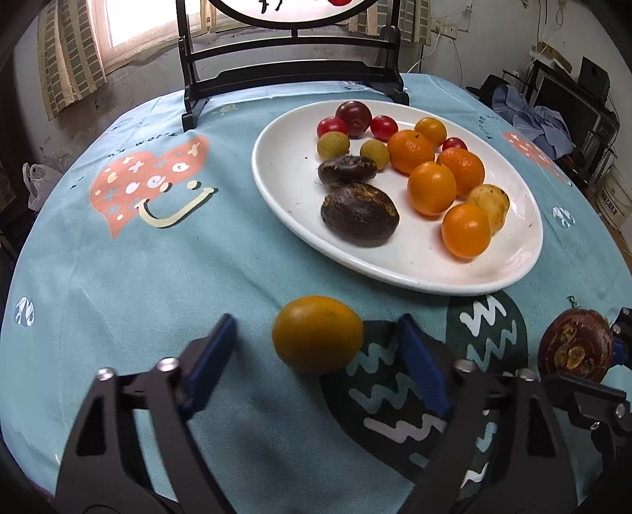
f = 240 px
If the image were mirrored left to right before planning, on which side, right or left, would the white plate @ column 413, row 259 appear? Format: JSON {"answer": "left"}
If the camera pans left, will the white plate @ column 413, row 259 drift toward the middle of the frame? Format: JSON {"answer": "no"}
